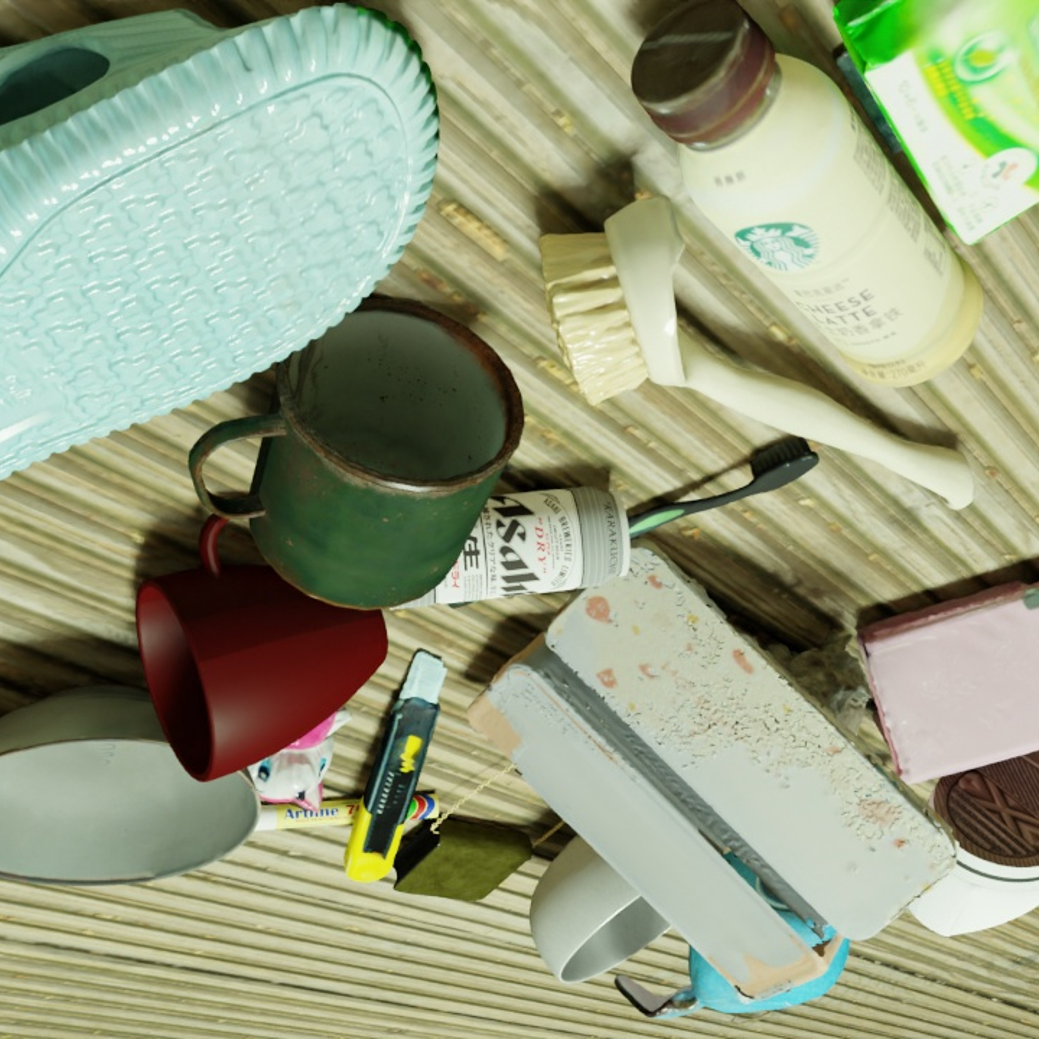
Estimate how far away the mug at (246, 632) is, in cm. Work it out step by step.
Edge pixels: (203, 781), (376, 609)
Physical size ~ 10.3 cm
Size in the image = sqrt((376 - 203)**2 + (781 - 609)**2) = 244 px
Focal length ~ 1320 px
Depth = focal length * physical size / size in the image = 1320 * 10.3 / 244 = 55.7 cm
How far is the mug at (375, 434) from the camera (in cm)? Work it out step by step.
Edge pixels: (476, 337), (269, 567)
Physical size ~ 10.9 cm
Size in the image = sqrt((476 - 269)**2 + (567 - 337)**2) = 309 px
Depth = focal length * physical size / size in the image = 1320 * 10.9 / 309 = 46.6 cm
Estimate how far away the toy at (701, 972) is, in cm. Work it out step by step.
Edge pixels: (762, 877), (641, 1014)
Physical size ~ 11.5 cm
Size in the image = sqrt((762 - 641)**2 + (1014 - 877)**2) = 183 px
Depth = focal length * physical size / size in the image = 1320 * 11.5 / 183 = 83.0 cm
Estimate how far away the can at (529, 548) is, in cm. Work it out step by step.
Edge pixels: (410, 602), (618, 576)
Physical size ~ 8.9 cm
Size in the image = sqrt((618 - 410)**2 + (602 - 576)**2) = 210 px
Depth = focal length * physical size / size in the image = 1320 * 8.9 / 210 = 55.9 cm
